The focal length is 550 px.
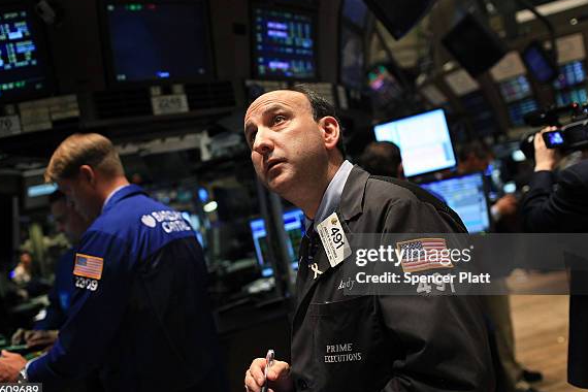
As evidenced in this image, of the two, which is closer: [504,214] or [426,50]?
[504,214]

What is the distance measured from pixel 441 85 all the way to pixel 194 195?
222 inches

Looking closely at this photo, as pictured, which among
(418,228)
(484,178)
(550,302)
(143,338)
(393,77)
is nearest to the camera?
(418,228)

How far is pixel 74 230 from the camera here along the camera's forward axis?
3069 millimetres

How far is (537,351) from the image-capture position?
14.0 feet

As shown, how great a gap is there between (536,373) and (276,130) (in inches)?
130

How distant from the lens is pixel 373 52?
10.3 meters

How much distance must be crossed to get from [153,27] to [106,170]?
0.89 m

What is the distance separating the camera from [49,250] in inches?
225

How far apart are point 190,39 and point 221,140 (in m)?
0.76

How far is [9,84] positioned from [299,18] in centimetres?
158

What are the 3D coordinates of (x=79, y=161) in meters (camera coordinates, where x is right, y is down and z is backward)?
(-0.81, -0.13, -2.06)

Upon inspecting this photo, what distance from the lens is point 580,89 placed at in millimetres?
6977

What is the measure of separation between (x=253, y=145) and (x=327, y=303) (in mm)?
445

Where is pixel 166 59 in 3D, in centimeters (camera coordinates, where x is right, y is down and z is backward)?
(-63, -67, -267)

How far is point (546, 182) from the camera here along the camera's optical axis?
1.83 m

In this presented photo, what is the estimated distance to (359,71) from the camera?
12.1 feet

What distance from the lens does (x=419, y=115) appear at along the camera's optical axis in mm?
3121

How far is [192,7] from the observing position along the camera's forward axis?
2.71 m

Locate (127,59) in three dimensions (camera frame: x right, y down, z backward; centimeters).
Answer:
(-79, -65, -258)

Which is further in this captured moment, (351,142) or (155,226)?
(351,142)

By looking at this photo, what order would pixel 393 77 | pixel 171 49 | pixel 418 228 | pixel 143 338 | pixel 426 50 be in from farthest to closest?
pixel 426 50 → pixel 393 77 → pixel 171 49 → pixel 143 338 → pixel 418 228

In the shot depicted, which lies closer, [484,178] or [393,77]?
[484,178]
